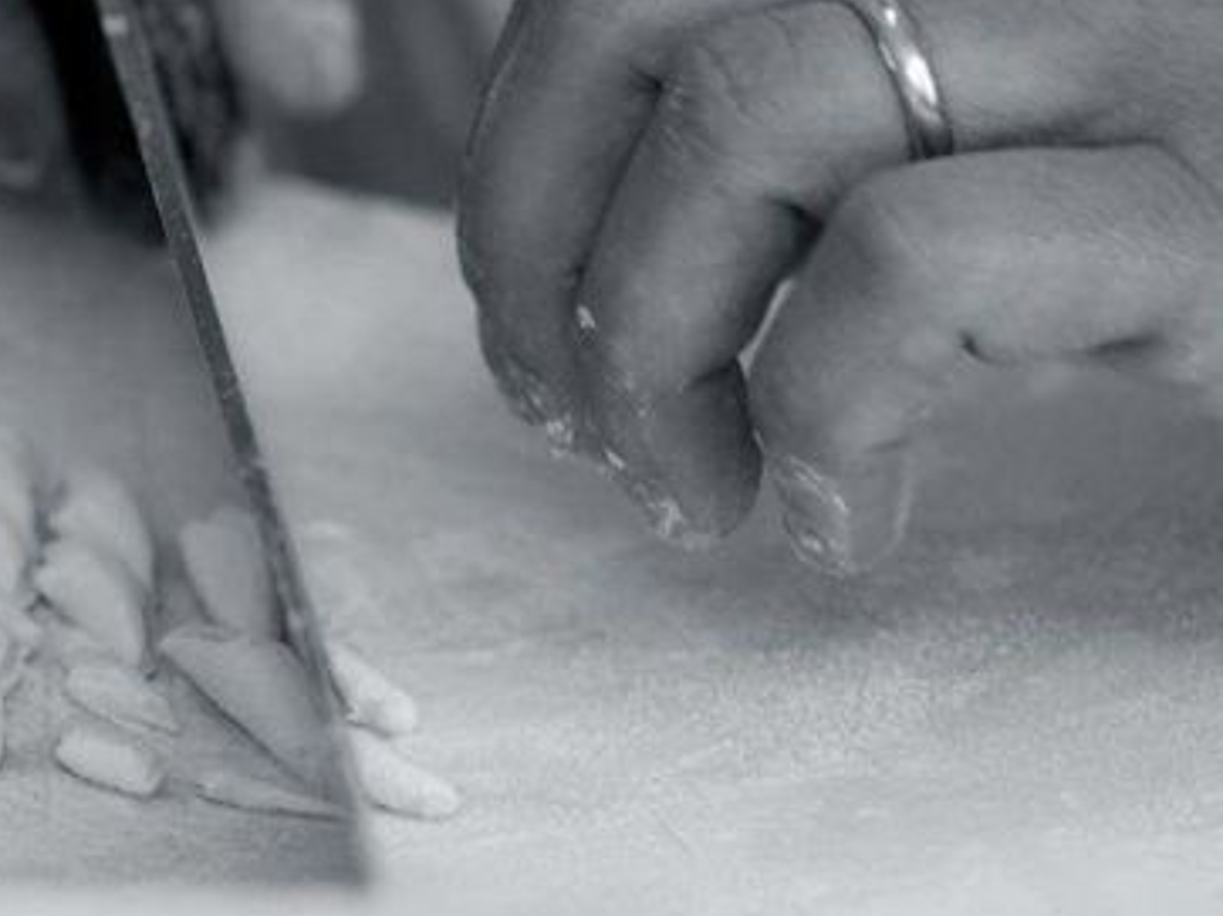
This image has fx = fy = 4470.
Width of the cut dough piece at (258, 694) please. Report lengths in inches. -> 0.4 inches
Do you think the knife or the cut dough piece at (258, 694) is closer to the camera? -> the cut dough piece
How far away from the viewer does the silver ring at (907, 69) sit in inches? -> 18.6 inches
